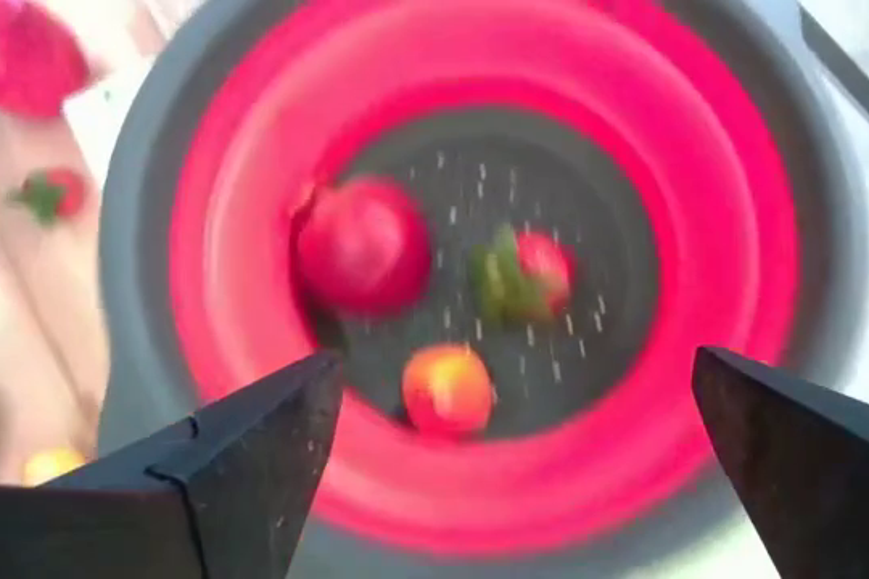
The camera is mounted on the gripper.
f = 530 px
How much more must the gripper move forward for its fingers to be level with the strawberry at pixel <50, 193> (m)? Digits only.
0.244

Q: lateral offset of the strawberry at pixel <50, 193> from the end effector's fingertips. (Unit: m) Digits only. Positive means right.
-0.294

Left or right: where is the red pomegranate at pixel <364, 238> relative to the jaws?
left

